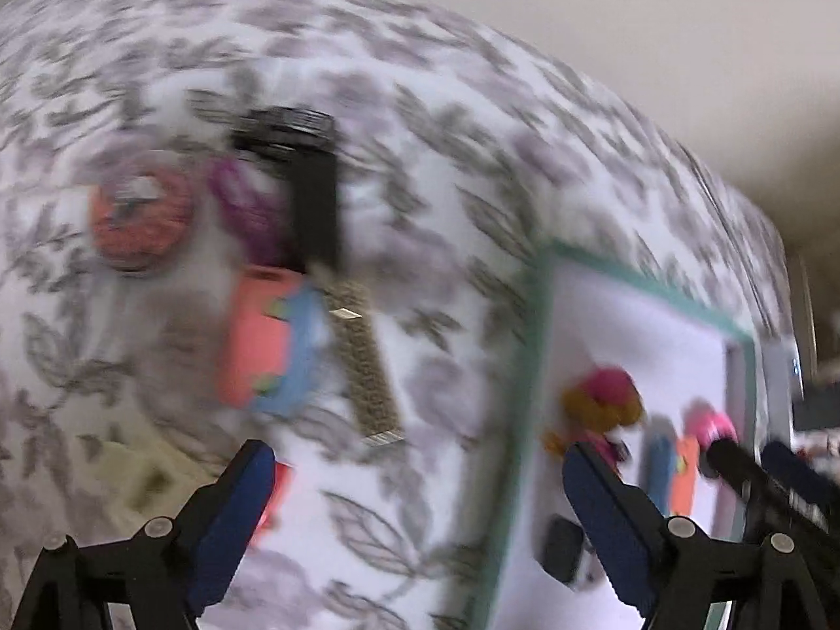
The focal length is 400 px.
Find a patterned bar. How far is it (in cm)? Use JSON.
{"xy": [363, 375], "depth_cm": 20.1}
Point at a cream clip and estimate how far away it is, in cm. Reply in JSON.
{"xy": [134, 473], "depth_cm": 14.0}
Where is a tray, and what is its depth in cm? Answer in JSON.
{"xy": [533, 385], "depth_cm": 20.0}
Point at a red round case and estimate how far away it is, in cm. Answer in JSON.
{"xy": [140, 214], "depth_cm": 17.1}
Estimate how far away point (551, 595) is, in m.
0.199
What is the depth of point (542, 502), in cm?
21.2
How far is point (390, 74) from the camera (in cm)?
25.8
